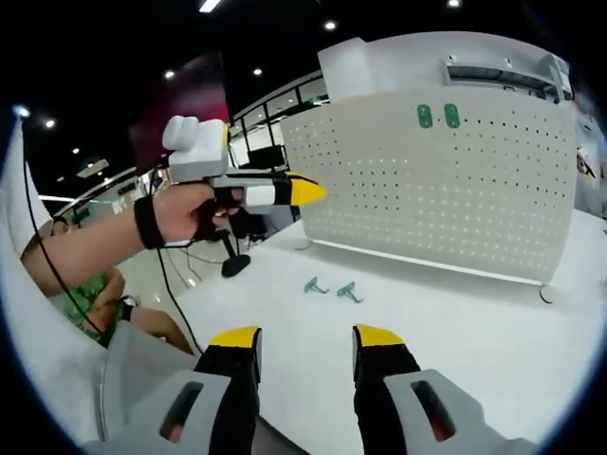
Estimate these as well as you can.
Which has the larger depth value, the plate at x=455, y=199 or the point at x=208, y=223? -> plate at x=455, y=199
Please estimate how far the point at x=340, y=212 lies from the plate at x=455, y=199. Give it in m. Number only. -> 0.284
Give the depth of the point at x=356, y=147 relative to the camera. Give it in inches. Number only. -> 15.3
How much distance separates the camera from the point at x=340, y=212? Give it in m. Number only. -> 0.503
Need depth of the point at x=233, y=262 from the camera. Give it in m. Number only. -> 0.552
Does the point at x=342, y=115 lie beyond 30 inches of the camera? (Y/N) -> N.
